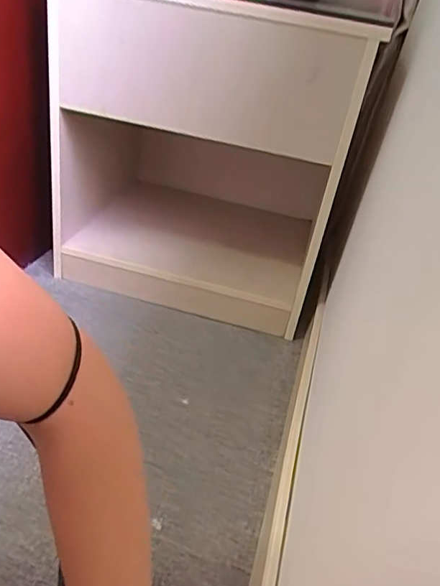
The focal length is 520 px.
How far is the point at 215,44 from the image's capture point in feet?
2.75

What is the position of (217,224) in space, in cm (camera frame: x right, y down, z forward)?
(-0.7, -17.5, 135.1)

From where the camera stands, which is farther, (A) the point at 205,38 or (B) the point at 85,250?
(B) the point at 85,250

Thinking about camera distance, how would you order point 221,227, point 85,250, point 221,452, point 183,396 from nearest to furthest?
point 221,452, point 183,396, point 85,250, point 221,227

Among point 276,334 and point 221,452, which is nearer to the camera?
point 221,452

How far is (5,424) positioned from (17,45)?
69.0cm

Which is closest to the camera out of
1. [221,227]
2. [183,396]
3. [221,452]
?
[221,452]

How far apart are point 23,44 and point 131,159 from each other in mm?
486

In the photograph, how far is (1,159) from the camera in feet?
3.53

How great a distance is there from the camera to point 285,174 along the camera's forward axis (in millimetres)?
943

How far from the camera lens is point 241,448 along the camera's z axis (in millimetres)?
781

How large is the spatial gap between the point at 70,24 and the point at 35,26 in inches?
3.65

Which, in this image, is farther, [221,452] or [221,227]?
[221,227]

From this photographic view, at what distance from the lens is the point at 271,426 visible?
0.82 meters

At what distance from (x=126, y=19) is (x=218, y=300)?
532 millimetres

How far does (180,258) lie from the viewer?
1.28 m

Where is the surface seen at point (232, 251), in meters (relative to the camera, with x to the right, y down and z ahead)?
(0.029, -0.097, 1.239)

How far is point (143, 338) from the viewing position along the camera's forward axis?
1.01 m

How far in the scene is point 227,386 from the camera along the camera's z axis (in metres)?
0.90

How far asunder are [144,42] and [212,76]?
137mm

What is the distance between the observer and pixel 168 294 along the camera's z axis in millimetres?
1093

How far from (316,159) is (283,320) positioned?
32.3 cm

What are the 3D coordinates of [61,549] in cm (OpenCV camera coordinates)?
(-10.6, 17.1, 33.6)
